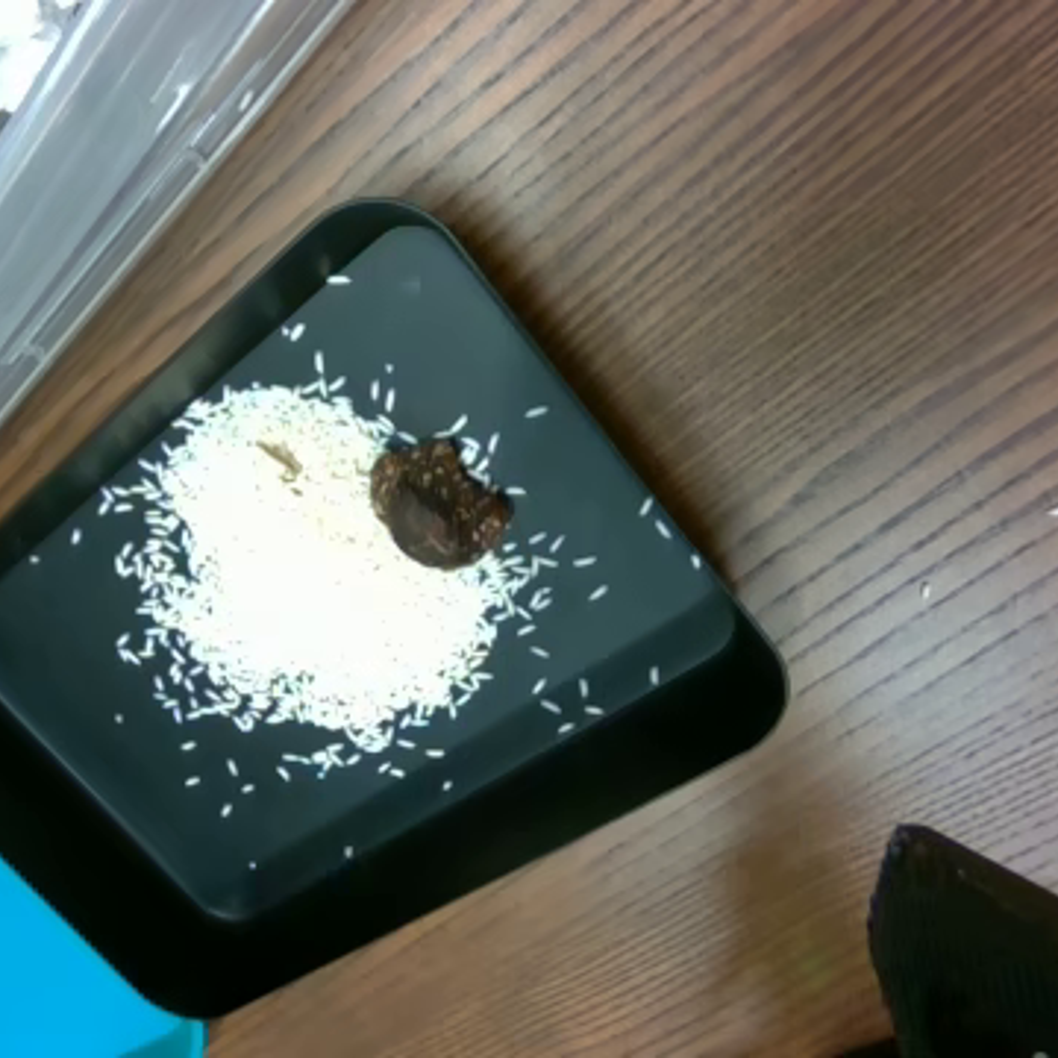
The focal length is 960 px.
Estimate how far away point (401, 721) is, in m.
0.34
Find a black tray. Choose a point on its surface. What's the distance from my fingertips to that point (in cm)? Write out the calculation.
Where the fingertips would meet: at (409, 875), depth: about 9.5 cm
Black tray: at (221, 897), depth: about 38.6 cm
Ahead = object depth - fingertip depth = 38.6 - 9.5 = 29.1 cm
Right of the fingertips: about -7.7 cm
Down from the fingertips: about 11.6 cm
Straight-line distance = sqrt(ahead^2 + right^2 + down^2) = sqrt(29.1^2 + (-7.7)^2 + 11.6^2) = 32.3 cm
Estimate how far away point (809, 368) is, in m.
0.27
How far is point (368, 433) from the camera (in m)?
0.30
